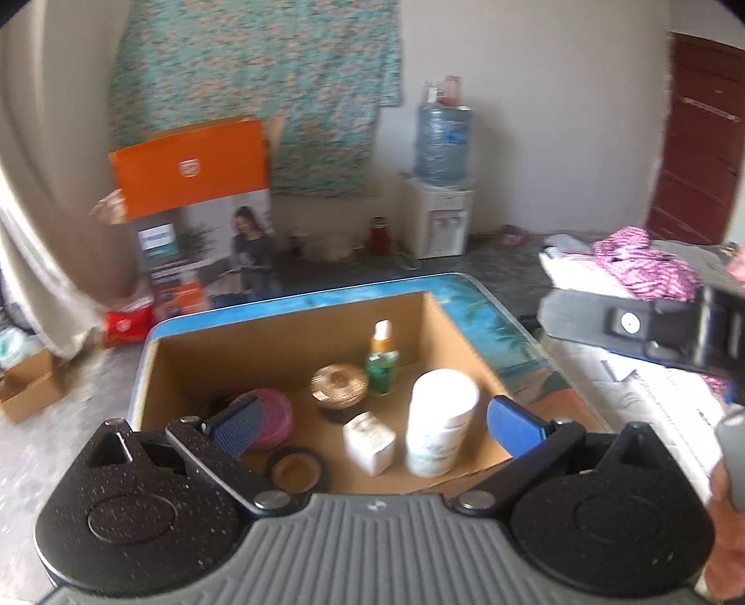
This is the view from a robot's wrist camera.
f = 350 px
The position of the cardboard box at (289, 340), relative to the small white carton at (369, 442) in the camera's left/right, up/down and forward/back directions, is 9.1 cm left, 9.2 cm up and 7.0 cm forward.
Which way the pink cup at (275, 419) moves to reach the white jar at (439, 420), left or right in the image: right.
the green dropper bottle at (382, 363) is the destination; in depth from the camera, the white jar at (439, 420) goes farther
